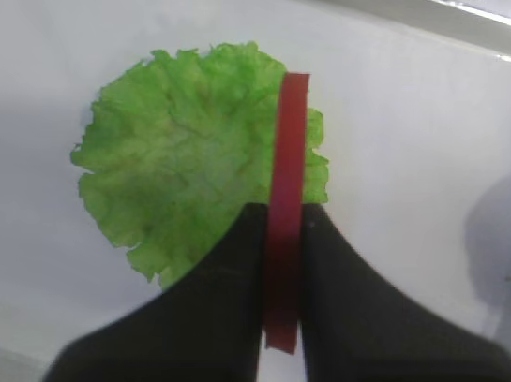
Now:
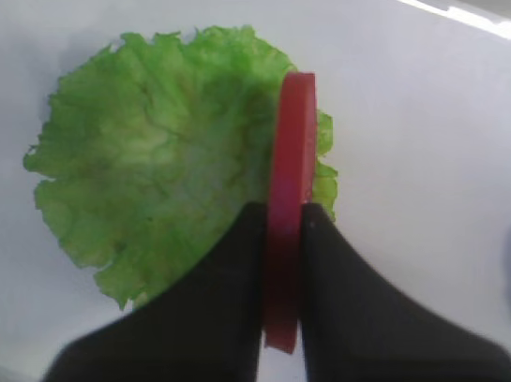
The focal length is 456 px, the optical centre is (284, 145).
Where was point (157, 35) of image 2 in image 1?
[179, 51]
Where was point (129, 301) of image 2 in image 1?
[156, 274]
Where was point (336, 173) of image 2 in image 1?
[327, 161]
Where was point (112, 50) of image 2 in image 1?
[143, 64]
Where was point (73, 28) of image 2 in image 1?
[111, 49]
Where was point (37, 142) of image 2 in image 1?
[81, 141]
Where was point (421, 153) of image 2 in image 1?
[399, 145]
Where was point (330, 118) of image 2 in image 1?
[321, 115]
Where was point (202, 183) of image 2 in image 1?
[217, 172]
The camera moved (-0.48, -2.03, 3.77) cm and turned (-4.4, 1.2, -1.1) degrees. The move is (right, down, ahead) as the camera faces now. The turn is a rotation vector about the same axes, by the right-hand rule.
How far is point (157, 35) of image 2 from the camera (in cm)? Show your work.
In image 1: (179, 51)
Lens distortion: small
Corrected for the turn = (179, 51) rotated by (4.4, -1.2, 1.1) degrees = (169, 11)
Shift in y = 11 - 35 = -24 px
Pixels from centre = 11 - 145 = -134 px
Depth = (focal length * move down - pixels from centre * move ahead) / shift = (456 * (-2.03) - (-134) * 3.77) / (-24) = (-925.68 - (-505.18)) / (-24) = -420.5 / (-24) = 17.5 cm
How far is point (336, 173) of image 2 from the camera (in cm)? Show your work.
In image 1: (327, 161)
Lens distortion: small
Corrected for the turn = (327, 161) rotated by (4.4, -1.2, 1.1) degrees = (317, 127)
Shift in y = 127 - 173 = -46 px
Pixels from centre = 127 - 145 = -18 px
Depth = (focal length * move down - pixels from centre * move ahead) / shift = (456 * (-2.03) - (-18) * 3.77) / (-46) = (-925.68 - (-67.86)) / (-46) = -857.82 / (-46) = 18.6 cm
